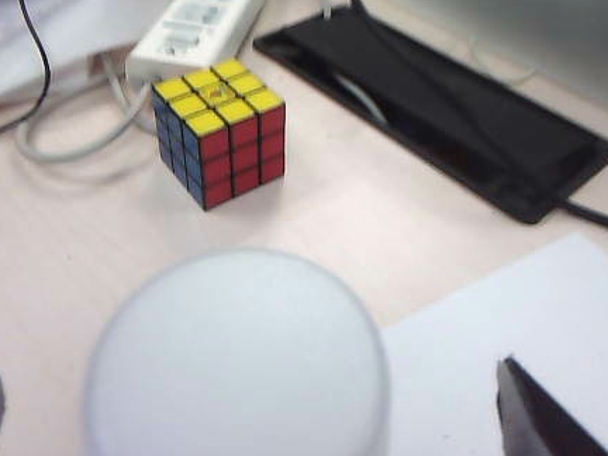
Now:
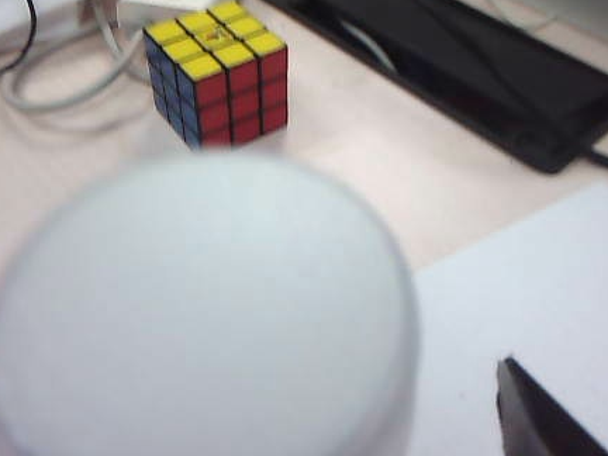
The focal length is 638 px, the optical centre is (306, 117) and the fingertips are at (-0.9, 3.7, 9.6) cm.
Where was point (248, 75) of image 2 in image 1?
[249, 130]
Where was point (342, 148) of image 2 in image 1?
[336, 197]
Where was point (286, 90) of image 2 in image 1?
[283, 143]
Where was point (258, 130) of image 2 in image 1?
[257, 180]
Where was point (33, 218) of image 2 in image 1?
[46, 264]
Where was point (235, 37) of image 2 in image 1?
[237, 94]
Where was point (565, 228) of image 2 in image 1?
[542, 277]
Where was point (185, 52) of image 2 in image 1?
[190, 109]
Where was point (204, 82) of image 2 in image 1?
[208, 137]
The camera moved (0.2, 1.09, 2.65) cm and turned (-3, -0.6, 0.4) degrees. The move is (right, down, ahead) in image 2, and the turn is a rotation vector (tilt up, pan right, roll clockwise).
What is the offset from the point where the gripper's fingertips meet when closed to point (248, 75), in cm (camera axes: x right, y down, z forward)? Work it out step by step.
Same point in image 1: (249, 130)
Lens distortion: small
Without the rotation = (249, 130) rotated by (3, 0.6, -0.4) degrees = (256, 97)
Parallax in y = 97 − 75 = 22 px
Pixels from centre = 97 − 117 = -20 px
Depth = (focal length × move down − pixels from centre × move ahead) ÷ parallax = (638 × 1.09 − (-20) × 2.65) ÷ 22 = (695.42 − (-53)) ÷ 22 = 748.42 ÷ 22 = 34.0 cm
Right of the camera = (x − centre x) × depth ÷ focal length = (248 − 306) × 34.0 ÷ 638 = -3.1 cm
Down from the camera = (y − centre y) × depth ÷ focal length = (75 − 117) × 34.0 ÷ 638 = -2.2 cm
From the fingertips = (right, down, depth) − fingertips = (-3.1, -2.2, 34.0) − (-0.9, 3.7, 9.6) = (-2.2, -5.9, 24.4) cm
Would closing now pinch that exact spot? no
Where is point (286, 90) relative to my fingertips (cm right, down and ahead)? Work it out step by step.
Same point in image 1: (283, 143)
Lens distortion: small
Without the rotation = (283, 143) rotated by (3, 0.6, -0.4) degrees = (290, 110)
Parallax in y = 110 − 90 = 20 px
Pixels from centre = 110 − 117 = -7 px
Depth = (focal length × move down − pixels from centre × move ahead) ÷ parallax = (638 × 1.09 − (-7) × 2.65) ÷ 20 = (695.42 − (-18.55)) ÷ 20 = 713.97 ÷ 20 = 35.7 cm
Right of the camera = (x − centre x) × depth ÷ focal length = (286 − 306) × 35.7 ÷ 638 = -1.1 cm
Down from the camera = (y − centre y) × depth ÷ focal length = (90 − 117) × 35.7 ÷ 638 = -1.5 cm
From the fingertips = (right, down, depth) − fingertips = (-1.1, -1.5, 35.7) − (-0.9, 3.7, 9.6) = (-0.2, -5.2, 26.1) cm
Would closing now pinch that exact spot? no
